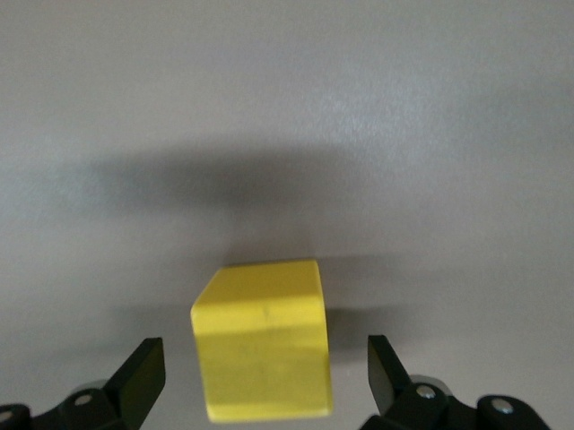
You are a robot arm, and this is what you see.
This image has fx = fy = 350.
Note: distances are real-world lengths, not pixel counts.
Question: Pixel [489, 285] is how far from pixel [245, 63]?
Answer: 0.157 m

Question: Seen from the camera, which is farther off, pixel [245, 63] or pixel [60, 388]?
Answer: pixel [60, 388]

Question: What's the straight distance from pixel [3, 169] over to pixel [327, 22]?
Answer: 0.169 m

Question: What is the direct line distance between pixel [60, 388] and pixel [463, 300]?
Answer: 0.217 m

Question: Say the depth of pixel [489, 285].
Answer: 0.169 m

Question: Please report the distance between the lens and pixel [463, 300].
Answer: 0.171 m

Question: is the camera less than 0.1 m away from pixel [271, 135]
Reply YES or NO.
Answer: NO

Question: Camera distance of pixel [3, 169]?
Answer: 0.168 m

